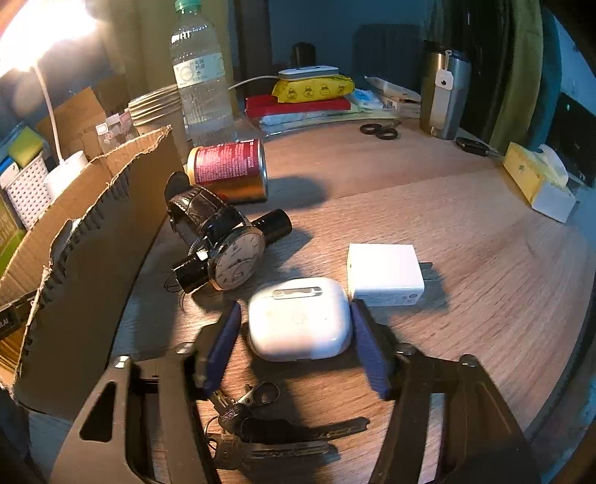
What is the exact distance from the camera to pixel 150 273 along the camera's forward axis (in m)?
0.152

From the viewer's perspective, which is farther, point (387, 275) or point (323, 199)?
point (323, 199)

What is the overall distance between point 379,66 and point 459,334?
2.249 feet

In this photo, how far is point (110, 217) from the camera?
11.2 centimetres

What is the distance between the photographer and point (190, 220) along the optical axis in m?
0.110

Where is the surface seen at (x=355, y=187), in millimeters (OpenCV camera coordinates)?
(58, -53, 210)

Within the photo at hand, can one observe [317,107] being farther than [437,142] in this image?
Yes

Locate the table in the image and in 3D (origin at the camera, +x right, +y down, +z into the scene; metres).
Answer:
(466, 223), at (0.157, -0.018, 0.167)

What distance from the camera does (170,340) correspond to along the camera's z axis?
4.59 inches

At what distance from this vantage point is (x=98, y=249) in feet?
0.333

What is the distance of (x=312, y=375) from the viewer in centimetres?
10.3

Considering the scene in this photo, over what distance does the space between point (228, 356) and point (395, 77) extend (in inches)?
29.25

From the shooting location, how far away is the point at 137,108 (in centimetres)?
19.1

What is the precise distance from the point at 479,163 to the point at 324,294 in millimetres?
334

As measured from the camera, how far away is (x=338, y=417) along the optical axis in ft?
0.284

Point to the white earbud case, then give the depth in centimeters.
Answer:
(300, 319), 10.1 centimeters

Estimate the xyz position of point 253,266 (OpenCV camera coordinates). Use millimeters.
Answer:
(-26, 14, 139)

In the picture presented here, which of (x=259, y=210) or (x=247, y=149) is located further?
(x=259, y=210)

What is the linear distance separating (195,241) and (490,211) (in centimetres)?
27.6
